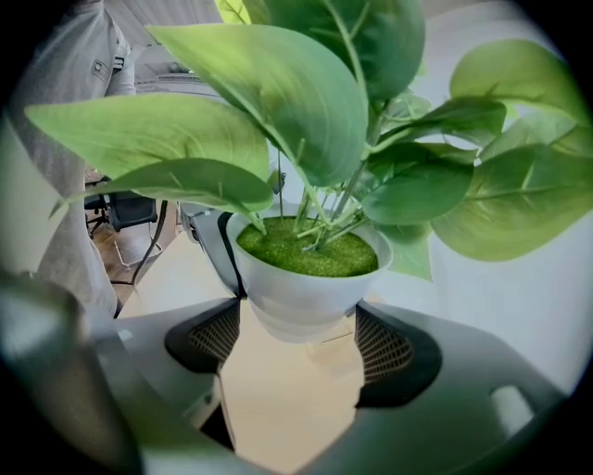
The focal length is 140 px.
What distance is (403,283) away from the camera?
510 millimetres

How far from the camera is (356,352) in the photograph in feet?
1.034
